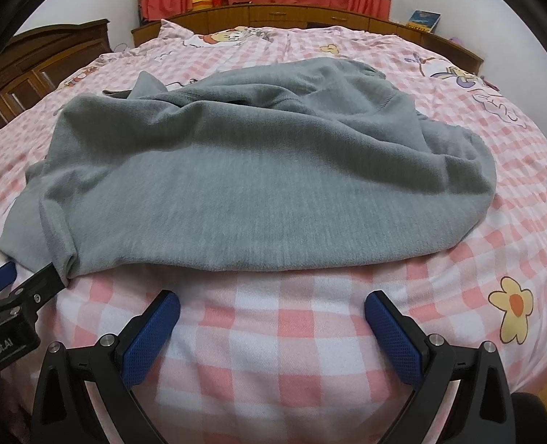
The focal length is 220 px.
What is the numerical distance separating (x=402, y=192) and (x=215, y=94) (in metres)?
0.152

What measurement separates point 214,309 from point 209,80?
0.665 ft

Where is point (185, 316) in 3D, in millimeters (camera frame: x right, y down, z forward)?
(-43, 46, 96)

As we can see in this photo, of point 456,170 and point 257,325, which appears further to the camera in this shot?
point 456,170

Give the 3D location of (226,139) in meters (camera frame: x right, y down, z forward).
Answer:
(-0.031, -0.055, 0.140)

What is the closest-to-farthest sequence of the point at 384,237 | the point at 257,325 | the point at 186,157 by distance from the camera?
the point at 257,325
the point at 384,237
the point at 186,157

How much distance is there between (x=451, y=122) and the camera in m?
0.219

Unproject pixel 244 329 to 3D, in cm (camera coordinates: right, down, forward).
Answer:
(-1.3, 4.7, 8.9)

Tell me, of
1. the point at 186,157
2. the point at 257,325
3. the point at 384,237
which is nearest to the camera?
the point at 257,325

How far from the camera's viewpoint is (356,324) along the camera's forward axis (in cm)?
9.4

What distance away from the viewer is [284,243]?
109mm

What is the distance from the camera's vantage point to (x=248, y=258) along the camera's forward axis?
0.336ft

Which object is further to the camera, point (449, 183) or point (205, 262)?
point (449, 183)

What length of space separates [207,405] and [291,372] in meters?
0.038

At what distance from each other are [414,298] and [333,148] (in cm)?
10.2

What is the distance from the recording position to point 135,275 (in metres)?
0.104

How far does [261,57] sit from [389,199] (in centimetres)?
36.1

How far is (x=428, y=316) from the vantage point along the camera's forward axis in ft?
0.289

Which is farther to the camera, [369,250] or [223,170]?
[223,170]

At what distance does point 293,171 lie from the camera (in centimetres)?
13.3

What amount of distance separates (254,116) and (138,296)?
0.129 metres

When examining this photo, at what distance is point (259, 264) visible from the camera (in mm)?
102

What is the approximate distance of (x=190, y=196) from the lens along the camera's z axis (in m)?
0.117
